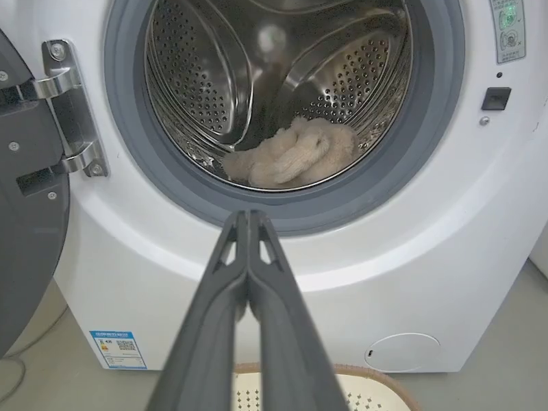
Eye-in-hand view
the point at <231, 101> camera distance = 620 millimeters
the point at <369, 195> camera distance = 388 millimeters
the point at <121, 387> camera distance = 573 millimeters
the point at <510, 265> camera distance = 427 millimeters
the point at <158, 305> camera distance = 463 millimeters
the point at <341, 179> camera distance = 444 millimeters
